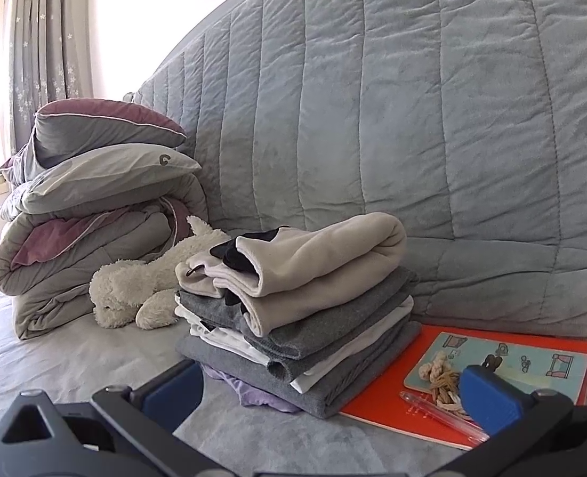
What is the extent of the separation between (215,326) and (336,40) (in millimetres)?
498

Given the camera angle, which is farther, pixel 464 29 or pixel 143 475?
pixel 464 29

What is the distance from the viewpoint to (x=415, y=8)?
486 millimetres

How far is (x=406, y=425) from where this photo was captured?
301 mm

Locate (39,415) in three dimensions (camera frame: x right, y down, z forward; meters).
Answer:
(-0.061, 0.039, 0.072)

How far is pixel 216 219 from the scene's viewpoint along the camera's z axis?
938 mm

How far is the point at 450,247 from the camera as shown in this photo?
1.518 feet

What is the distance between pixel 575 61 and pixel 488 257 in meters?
0.253

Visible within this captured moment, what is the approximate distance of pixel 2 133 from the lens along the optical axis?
6.548 feet

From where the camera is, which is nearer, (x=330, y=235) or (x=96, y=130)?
(x=330, y=235)

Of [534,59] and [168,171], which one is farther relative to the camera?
[168,171]

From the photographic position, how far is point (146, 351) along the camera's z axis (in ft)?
1.749

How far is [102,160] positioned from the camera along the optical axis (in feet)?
2.400

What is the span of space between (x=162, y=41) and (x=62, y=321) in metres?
1.086

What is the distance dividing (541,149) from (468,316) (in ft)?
0.676

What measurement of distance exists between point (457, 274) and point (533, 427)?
0.397 m

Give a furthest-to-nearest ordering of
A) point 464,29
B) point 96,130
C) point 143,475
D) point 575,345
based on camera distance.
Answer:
point 96,130, point 464,29, point 575,345, point 143,475

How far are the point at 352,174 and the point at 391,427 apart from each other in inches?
15.08

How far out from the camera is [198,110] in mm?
1013

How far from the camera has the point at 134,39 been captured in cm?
155.4

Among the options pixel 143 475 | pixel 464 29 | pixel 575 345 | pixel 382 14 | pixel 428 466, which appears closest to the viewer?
pixel 143 475

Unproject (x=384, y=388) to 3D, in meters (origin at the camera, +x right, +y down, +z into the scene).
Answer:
(0.088, 0.146, 0.360)

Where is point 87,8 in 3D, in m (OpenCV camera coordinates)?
(-1.489, -1.641, 2.183)
